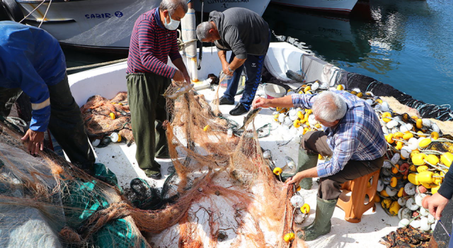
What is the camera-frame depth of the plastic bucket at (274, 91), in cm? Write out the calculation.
Opposite edges: (264, 90), (286, 91)
Physical span parallel to the image plane ≈ 39.2 cm
Apparent span = √((286 − 264)² + (91 − 90)²) = 22 px
Focal length ≈ 280 px
Distance from the camera = focal length × physical span ÷ apparent span = 280 × 39.2 ÷ 22 = 498.9 cm
